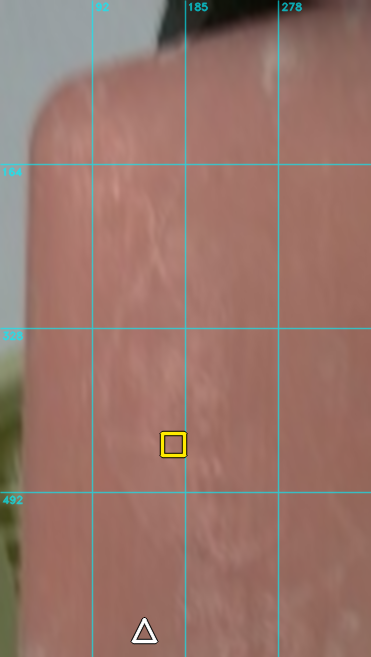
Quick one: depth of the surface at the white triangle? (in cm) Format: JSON {"result_cm": 7.2}
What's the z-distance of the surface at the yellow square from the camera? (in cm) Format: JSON {"result_cm": 7.4}
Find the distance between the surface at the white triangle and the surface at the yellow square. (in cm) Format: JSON {"result_cm": 1.8}
